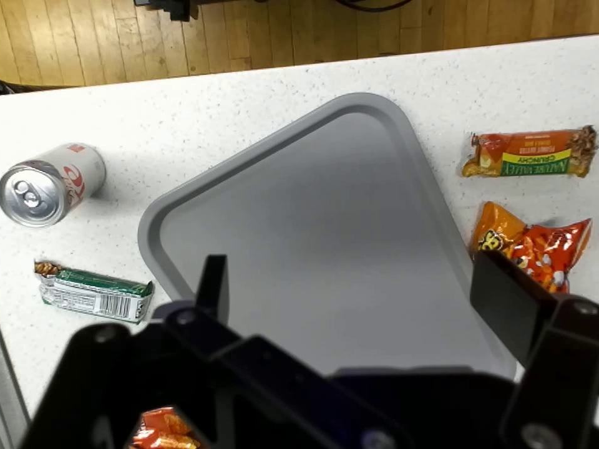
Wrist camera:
- Whats the length of the orange granola bar at (532, 152)
Give it in m.
- approximately 0.119 metres
- Looking at this picture, how long is the green bar at (96, 295)? Give it in m.
- approximately 0.121 metres
- So how far is the green bar at (96, 295) from the orange granola bar at (532, 152)? Give it in m.
- approximately 0.468 metres
- Let's figure out how wide the orange granola bar at (532, 152) is. Give it in m.
- approximately 0.042 metres
- Do you know how wide the green bar at (96, 295) is? Give it in m.
- approximately 0.045 metres
